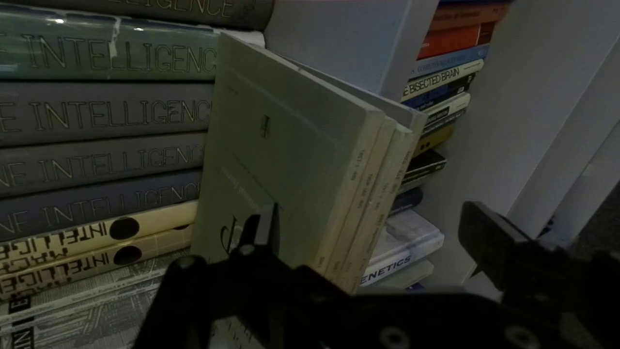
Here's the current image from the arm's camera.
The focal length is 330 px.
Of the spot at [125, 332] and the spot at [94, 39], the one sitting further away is the spot at [125, 332].
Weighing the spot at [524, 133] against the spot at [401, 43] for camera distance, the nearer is the spot at [401, 43].
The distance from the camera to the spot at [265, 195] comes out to 21.7 cm.
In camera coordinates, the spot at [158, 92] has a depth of 24.7 cm.
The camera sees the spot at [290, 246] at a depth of 19.8 cm.
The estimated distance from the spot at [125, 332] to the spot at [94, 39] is 24.5 cm.
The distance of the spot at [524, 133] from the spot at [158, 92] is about 48.2 cm.
